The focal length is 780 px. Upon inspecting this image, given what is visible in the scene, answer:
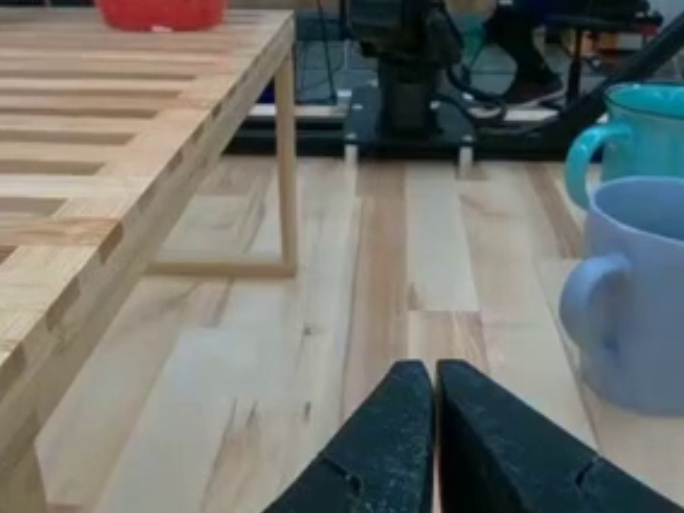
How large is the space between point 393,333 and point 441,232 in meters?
0.172

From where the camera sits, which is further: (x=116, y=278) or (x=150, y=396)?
(x=150, y=396)

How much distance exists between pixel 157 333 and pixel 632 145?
0.363 metres

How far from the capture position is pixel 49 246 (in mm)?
157

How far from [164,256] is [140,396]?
17.2 cm

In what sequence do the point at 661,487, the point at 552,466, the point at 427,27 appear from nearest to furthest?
the point at 552,466 → the point at 661,487 → the point at 427,27

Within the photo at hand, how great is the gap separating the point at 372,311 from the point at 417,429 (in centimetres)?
43.2

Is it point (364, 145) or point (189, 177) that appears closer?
point (189, 177)

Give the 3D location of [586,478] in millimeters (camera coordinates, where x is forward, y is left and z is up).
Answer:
(69, -22, -20)

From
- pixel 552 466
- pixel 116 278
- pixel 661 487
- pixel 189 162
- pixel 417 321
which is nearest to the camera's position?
pixel 552 466

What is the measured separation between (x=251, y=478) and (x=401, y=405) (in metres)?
0.299

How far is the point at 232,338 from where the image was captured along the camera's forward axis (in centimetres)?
47.9

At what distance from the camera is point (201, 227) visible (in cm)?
63.2

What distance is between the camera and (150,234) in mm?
195

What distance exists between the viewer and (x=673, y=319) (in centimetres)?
37.1

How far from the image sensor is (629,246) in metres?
0.360

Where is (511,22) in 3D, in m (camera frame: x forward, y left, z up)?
(2.854, -0.624, 0.858)

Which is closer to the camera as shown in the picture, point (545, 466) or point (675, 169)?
point (545, 466)

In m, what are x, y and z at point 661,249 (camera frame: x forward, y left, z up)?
(0.351, -0.145, 0.003)

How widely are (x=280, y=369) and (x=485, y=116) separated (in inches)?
17.50

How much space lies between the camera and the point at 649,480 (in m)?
0.368

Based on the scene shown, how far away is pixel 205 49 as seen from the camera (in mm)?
360

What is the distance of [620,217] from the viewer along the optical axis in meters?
0.418
